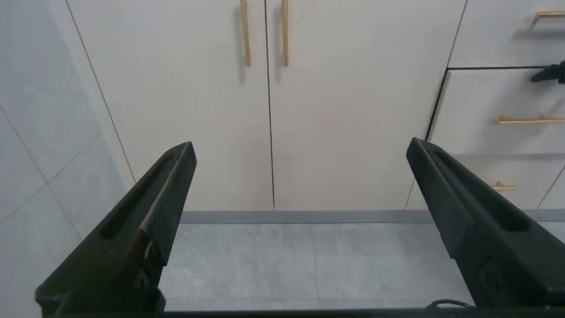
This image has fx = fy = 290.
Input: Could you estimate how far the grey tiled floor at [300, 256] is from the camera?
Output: 87.6 centimeters from the camera.
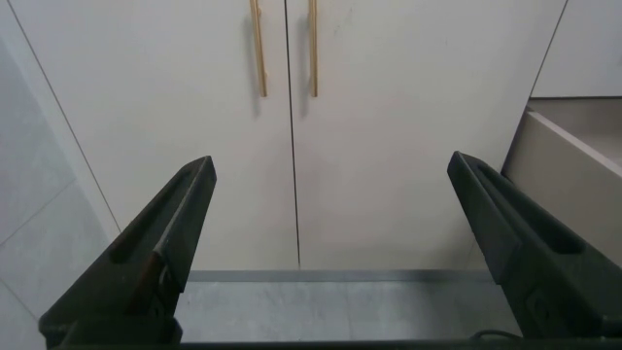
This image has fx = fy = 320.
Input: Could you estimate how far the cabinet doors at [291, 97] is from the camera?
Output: 52.2 centimeters from the camera.
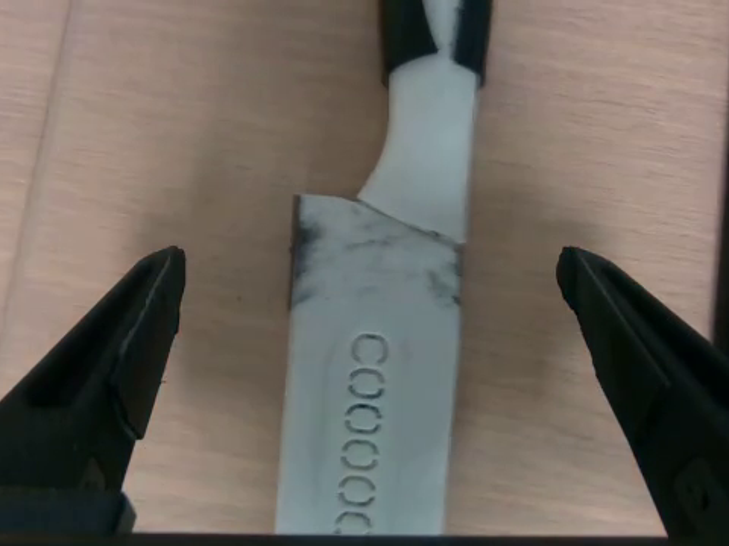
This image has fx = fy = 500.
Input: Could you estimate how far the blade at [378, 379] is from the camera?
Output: 12.8 centimeters from the camera.
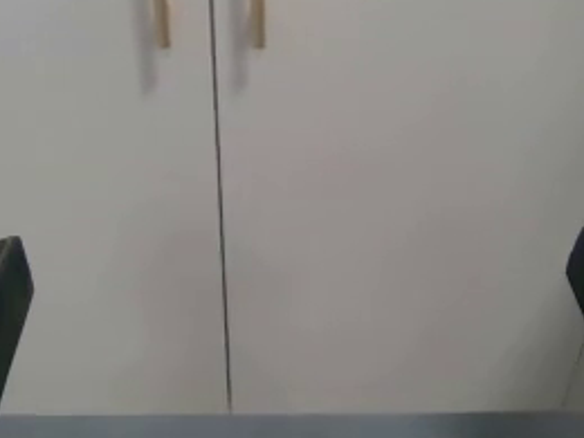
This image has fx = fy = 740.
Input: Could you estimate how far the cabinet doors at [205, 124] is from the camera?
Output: 68.5 centimeters from the camera.
